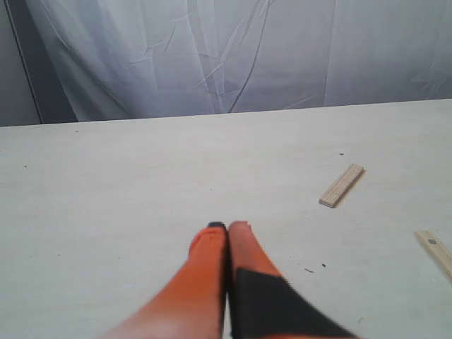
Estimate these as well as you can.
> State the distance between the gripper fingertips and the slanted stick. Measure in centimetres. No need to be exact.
39 centimeters
